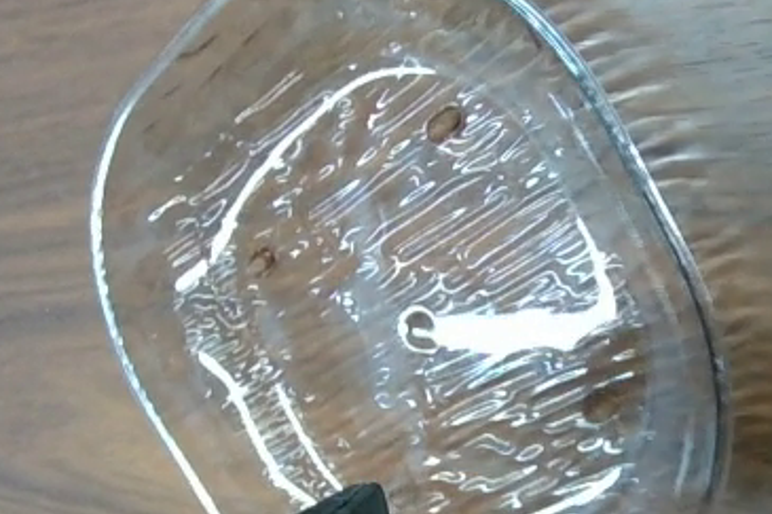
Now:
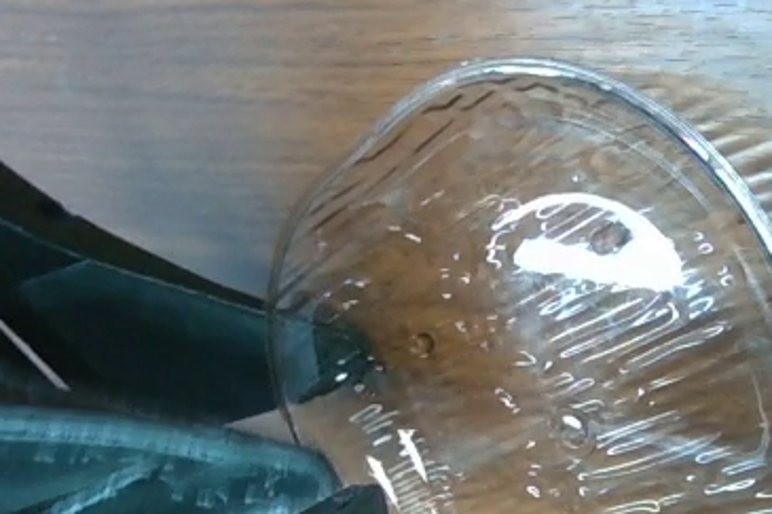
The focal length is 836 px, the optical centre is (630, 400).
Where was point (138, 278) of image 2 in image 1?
moved
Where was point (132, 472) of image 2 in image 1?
out of view
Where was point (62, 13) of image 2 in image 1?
out of view
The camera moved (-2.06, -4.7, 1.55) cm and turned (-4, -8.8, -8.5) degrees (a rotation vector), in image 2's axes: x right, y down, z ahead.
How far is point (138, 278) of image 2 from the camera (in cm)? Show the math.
Match in image 1: it moved, so can't triangulate
Estimated depth ≈ 18.9 cm
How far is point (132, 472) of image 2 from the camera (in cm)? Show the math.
Match in image 1: out of view, so can't triangulate
Estimated depth ≈ 17.0 cm
